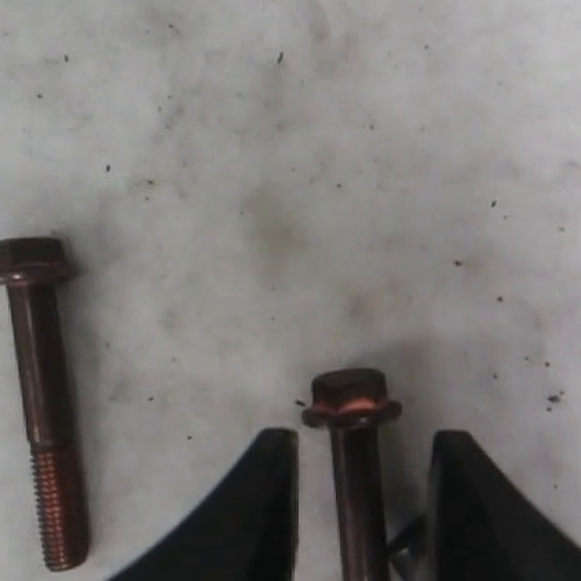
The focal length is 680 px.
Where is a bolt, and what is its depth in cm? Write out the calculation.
Pixel: (26, 265)
Endpoints: (17, 238), (88, 544)
Size in the image = sqrt((88 - 17)^2 + (544 - 238)^2) = 314 px
Real size: about 6.9 cm
Distance from the camera = focal length * real size / size in the image = 680 * 6.9 / 314 = 14.9 cm
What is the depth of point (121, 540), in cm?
15.6
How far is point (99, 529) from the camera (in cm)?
15.6
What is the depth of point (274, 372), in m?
0.150
